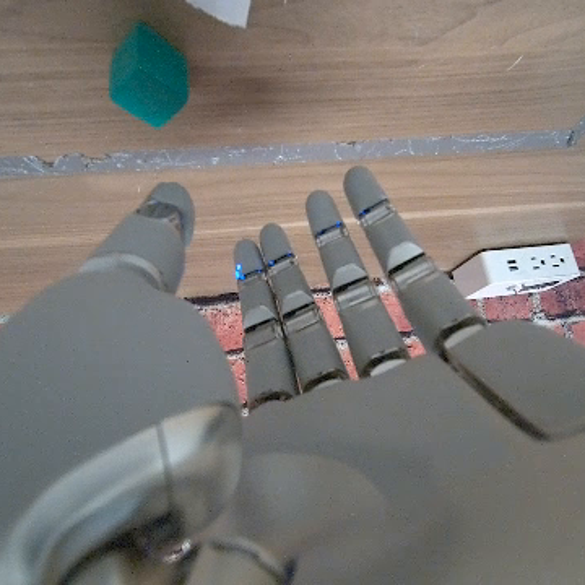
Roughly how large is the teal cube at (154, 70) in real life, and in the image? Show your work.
Physical span ≈ 3.5 cm
Endpoints: (124, 109), (175, 46)
Span in pixels = √((175 - 124)² + (109 - 46)²) = 81 px
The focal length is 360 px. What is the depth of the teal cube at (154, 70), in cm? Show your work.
Distance from the camera = focal length × physical span / span in pixels = 360 × 3.5 / 81 = 15.6 cm
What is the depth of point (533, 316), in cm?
55.0
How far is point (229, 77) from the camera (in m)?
0.186
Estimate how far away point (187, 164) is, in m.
0.243
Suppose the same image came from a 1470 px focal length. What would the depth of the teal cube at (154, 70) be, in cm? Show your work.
Distance from the camera = focal length × physical span / span in pixels = 1470 × 3.5 / 81 = 63.5 cm
